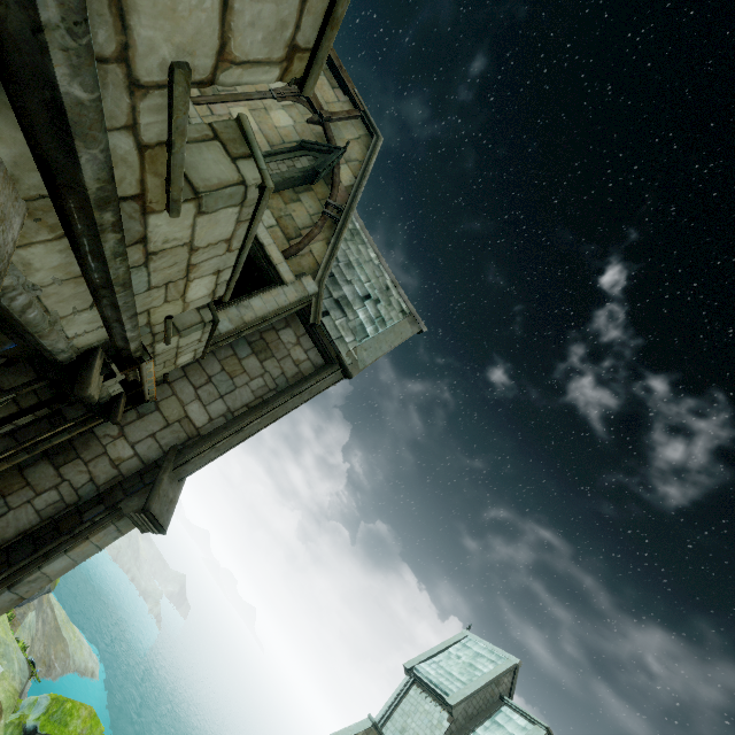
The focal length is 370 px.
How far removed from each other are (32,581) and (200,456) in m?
3.32

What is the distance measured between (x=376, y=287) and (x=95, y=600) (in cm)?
9699

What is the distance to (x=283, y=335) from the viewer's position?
1006cm

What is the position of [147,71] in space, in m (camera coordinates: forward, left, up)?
(1.67, 1.00, 1.34)

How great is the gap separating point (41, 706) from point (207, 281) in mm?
23428

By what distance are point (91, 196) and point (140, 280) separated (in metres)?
1.61

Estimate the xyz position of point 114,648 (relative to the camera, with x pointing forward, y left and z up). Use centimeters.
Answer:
(7212, 4970, -5511)

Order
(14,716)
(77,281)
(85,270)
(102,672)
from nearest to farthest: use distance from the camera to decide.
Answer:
(85,270) < (77,281) < (14,716) < (102,672)

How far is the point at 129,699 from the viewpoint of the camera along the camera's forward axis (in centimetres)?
7031

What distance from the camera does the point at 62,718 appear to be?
1647cm

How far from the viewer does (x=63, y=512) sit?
7117 mm

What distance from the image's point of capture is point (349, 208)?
11570 millimetres

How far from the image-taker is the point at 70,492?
23.7ft

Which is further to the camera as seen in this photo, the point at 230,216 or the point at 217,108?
the point at 217,108

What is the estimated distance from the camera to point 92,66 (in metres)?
1.39

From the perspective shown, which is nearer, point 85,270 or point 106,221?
point 106,221

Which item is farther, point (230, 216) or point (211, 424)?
point (211, 424)

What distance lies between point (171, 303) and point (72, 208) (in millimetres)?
2398

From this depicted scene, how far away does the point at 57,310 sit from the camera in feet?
10.3

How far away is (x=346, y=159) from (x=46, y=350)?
11.1 m

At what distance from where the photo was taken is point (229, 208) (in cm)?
312

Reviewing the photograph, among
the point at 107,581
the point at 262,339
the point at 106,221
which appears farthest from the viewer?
the point at 107,581

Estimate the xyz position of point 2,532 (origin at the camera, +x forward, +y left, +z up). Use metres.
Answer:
(6.66, 6.61, -2.99)
